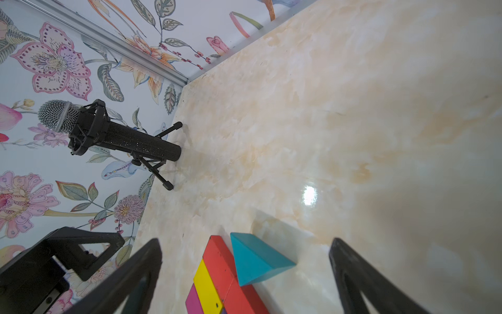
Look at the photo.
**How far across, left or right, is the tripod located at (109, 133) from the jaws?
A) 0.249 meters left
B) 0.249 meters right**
A

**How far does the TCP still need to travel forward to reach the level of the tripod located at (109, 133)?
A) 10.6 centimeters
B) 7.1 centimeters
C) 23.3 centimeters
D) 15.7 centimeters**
C

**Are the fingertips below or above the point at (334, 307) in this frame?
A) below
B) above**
B

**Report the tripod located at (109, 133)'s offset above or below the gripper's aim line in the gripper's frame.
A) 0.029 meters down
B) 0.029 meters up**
A

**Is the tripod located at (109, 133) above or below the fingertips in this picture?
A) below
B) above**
B

